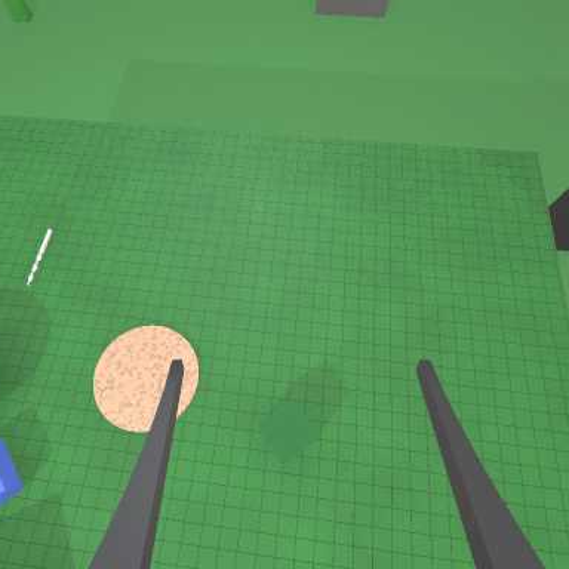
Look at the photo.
camera range to the drill bit near (39,255) (cm)	44.9
closer to gripper tips (the surface at (27,231), the coaster near (142,375))	coaster near (142,375)
sideways offset of the drill bit near (39,255) from fingertips (cm)	26.2 to the left
